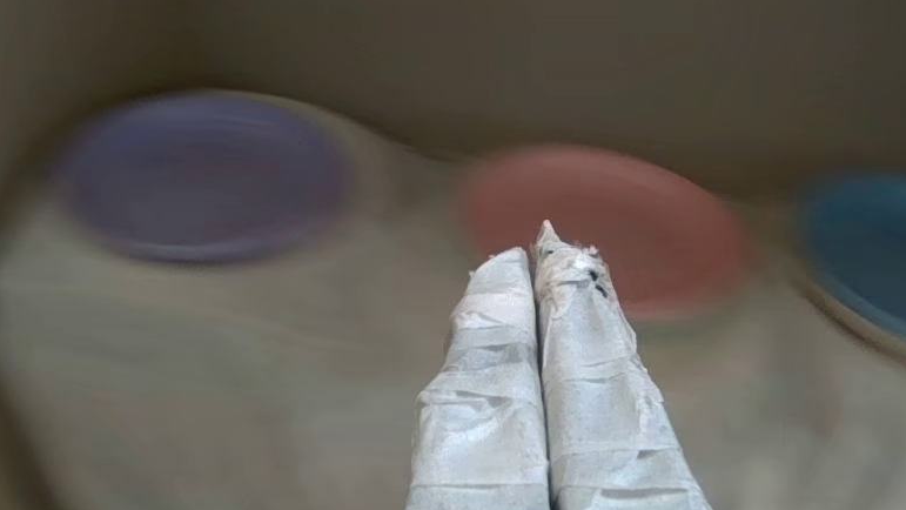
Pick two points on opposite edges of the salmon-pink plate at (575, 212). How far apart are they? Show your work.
Real size ≈ 19.7 cm
Endpoints: (471, 168), (738, 282)
Size in the image = sqrt((738 - 471)^2 + (282 - 168)^2) = 290 px
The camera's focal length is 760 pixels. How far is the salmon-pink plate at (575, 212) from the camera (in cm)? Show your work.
Depth = focal length * real size / size in the image = 760 * 19.7 / 290 = 51.6 cm
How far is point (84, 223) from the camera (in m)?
0.495
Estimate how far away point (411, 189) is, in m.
0.574
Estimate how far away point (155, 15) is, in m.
0.660
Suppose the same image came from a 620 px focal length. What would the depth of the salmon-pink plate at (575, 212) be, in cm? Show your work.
Depth = focal length * real size / size in the image = 620 * 19.7 / 290 = 42.1 cm
